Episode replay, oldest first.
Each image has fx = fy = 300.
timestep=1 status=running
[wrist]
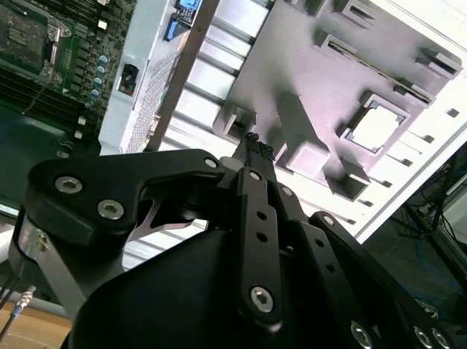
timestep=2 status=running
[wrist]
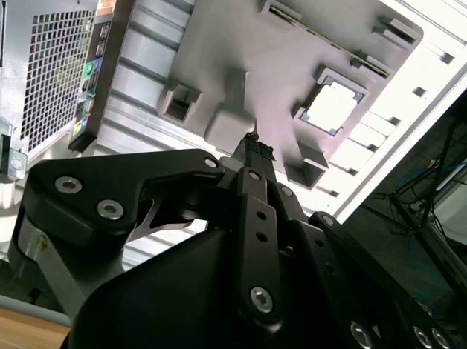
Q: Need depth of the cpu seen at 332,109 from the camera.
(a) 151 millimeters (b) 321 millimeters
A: b
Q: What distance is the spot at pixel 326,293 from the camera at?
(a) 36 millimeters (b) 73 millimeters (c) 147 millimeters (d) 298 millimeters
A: b
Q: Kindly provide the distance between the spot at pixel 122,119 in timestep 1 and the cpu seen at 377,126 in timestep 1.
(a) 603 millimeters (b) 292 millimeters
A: b
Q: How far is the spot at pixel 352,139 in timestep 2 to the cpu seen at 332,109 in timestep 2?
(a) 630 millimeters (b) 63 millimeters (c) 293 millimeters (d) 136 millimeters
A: b
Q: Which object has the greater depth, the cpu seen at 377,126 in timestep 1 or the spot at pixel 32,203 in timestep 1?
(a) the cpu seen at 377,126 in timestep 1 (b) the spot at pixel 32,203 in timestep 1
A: a
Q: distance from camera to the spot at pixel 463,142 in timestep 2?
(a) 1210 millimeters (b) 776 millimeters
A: a
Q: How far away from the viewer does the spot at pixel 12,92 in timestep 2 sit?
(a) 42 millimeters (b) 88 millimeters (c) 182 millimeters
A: c
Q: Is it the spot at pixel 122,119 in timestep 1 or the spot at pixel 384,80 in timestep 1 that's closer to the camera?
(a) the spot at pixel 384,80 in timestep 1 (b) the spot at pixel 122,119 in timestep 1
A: b
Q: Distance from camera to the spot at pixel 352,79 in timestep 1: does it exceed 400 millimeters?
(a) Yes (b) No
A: b
